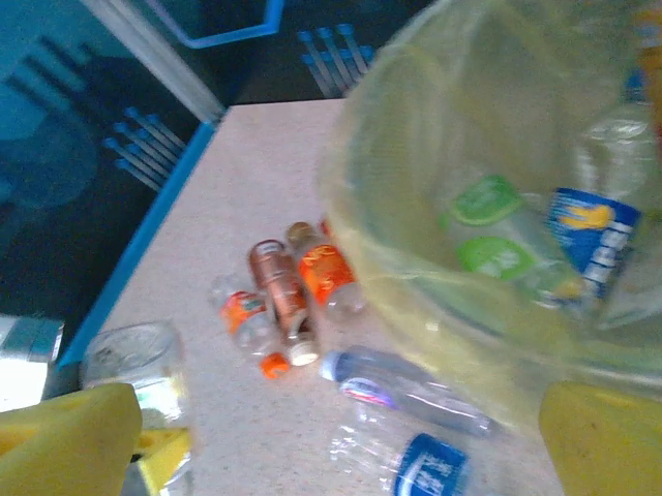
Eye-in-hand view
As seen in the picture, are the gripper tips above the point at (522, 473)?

yes

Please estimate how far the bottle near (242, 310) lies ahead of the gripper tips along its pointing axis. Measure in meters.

0.358 m

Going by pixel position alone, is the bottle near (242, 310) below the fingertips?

no

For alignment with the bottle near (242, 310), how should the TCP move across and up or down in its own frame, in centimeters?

left by 11.7 cm, then down by 22.1 cm

